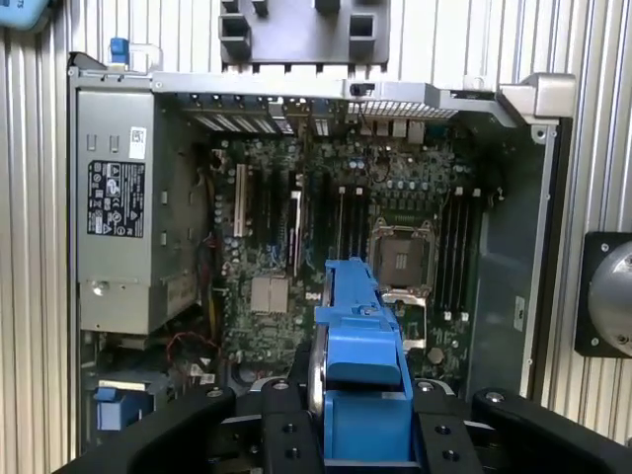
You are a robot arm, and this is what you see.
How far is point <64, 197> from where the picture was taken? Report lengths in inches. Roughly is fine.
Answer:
20 inches
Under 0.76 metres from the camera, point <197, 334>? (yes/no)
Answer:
Yes
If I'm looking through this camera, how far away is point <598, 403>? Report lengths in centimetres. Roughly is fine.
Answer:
50 centimetres
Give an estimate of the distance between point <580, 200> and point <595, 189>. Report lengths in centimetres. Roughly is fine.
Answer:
2 centimetres
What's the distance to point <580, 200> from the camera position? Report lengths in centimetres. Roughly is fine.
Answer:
48 centimetres
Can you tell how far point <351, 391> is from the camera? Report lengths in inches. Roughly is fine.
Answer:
4 inches
